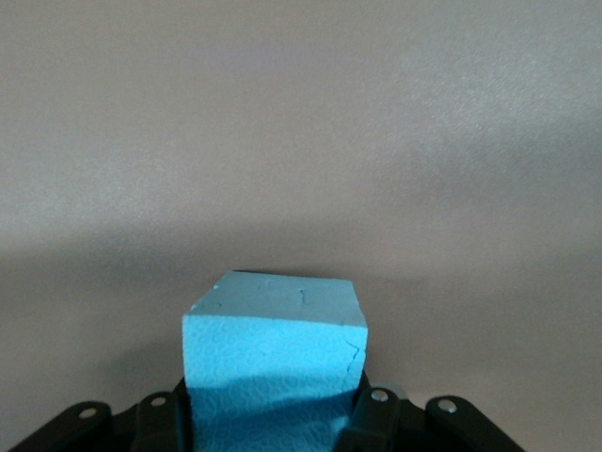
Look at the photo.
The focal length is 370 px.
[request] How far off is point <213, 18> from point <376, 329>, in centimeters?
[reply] 16.1 cm
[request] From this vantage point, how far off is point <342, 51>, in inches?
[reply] 6.3 in
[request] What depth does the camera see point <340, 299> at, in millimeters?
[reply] 141 mm
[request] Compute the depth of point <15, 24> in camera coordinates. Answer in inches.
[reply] 6.7 in
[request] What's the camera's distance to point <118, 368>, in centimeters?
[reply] 18.6 cm
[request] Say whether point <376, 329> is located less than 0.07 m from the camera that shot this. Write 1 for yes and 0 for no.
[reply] 0
